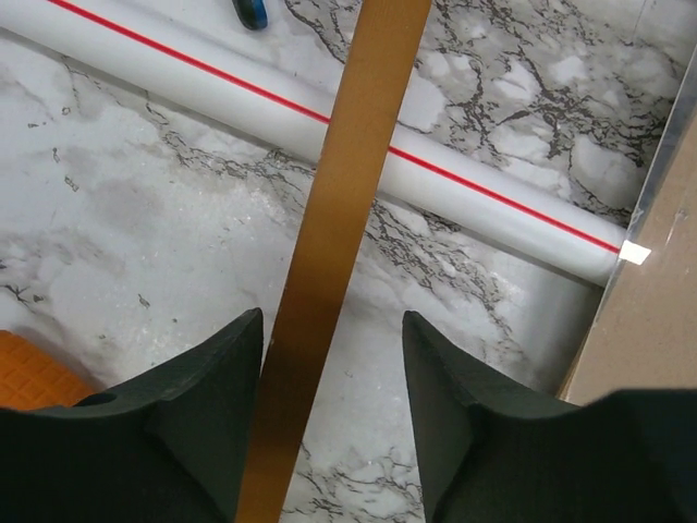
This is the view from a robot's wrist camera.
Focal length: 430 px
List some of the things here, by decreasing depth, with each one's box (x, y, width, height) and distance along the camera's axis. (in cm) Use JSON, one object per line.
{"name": "cardboard box", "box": [560, 58, 137, 346], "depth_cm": 16.6}
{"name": "orange plastic object", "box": [0, 330, 95, 80], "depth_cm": 15.0}
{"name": "white pipe", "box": [0, 0, 625, 285], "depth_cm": 14.2}
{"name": "brown wooden strip", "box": [236, 0, 194, 523], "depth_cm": 12.6}

